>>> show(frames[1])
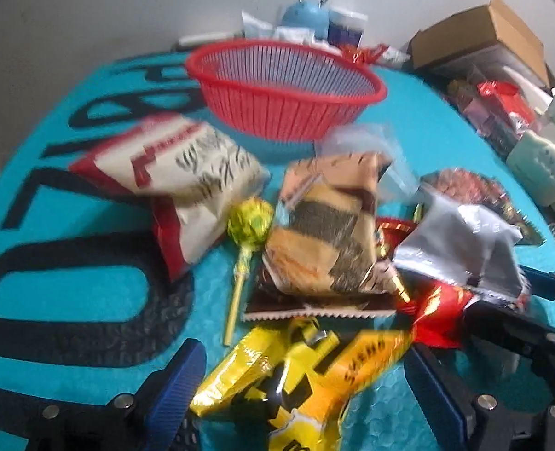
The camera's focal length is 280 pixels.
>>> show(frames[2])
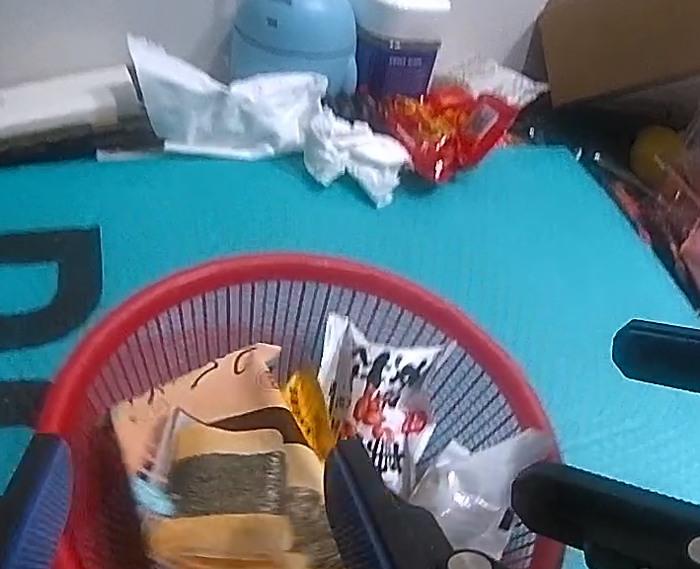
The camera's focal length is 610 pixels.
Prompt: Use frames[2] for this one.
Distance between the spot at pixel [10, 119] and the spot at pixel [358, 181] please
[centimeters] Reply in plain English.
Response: Straight line: 22 cm.

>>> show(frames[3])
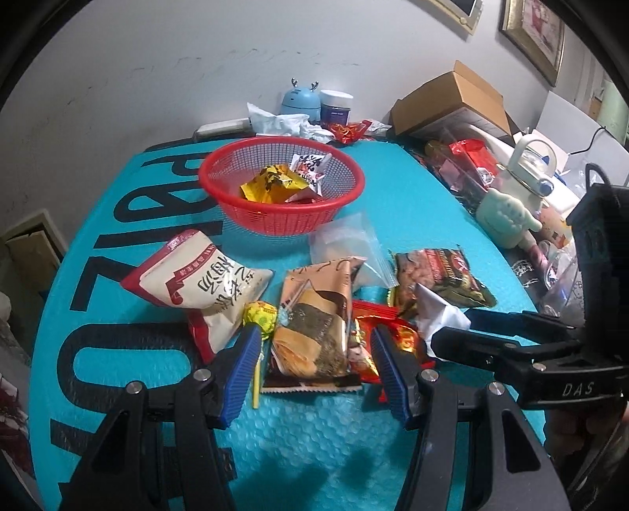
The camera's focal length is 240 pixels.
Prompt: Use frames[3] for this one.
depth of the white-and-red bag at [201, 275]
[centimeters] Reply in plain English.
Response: It's about 14 cm away.

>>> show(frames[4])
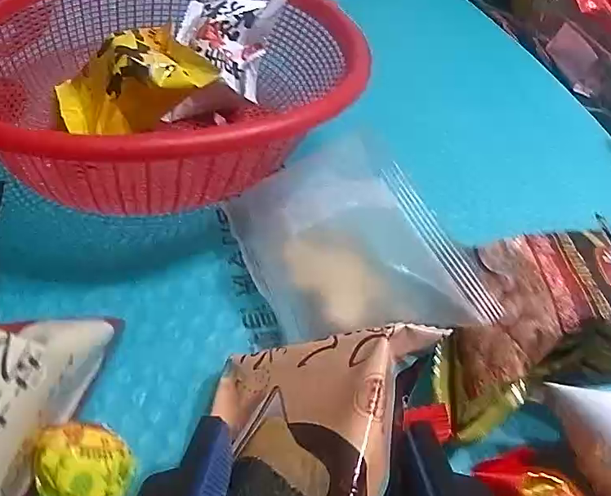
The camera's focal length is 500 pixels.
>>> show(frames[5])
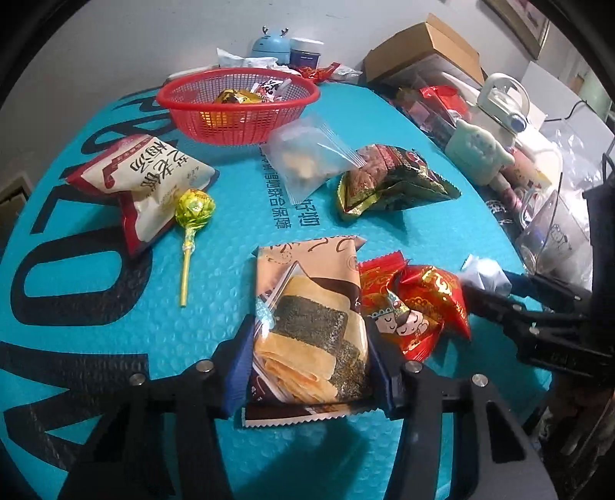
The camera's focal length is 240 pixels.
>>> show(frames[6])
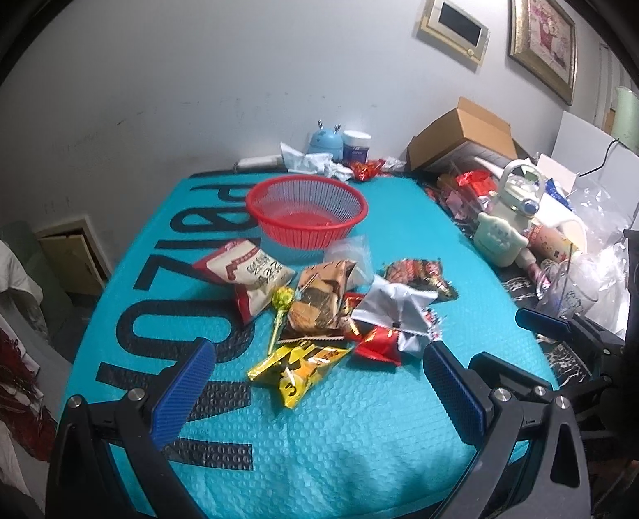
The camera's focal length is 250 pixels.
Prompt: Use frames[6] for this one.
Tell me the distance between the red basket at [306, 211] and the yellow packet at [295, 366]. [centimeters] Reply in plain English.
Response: It comes to 31 cm.

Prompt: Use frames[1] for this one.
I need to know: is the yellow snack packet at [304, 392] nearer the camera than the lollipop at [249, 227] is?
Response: Yes.

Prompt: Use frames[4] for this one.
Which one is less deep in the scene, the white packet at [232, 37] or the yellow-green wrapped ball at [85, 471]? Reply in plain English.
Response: That's the yellow-green wrapped ball.

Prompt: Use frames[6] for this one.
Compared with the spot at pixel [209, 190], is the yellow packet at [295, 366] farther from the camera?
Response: No.

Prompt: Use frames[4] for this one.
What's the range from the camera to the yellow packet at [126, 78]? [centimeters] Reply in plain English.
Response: Estimated at 19 cm.

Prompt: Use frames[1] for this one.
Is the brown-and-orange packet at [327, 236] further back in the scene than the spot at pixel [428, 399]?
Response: Yes.

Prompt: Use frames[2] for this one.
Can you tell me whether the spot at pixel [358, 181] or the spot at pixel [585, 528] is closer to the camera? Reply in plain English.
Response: The spot at pixel [585, 528] is nearer.

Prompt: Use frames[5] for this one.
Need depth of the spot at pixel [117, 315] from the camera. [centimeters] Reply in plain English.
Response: It's 11 cm away.

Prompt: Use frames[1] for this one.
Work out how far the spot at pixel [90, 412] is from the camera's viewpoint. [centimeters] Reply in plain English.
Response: The depth is 5 cm.

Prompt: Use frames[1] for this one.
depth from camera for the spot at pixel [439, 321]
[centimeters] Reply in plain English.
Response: Maybe 11 cm.

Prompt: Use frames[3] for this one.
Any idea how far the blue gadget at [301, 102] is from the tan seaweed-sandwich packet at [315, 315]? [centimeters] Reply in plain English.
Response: Estimated: 44 cm.

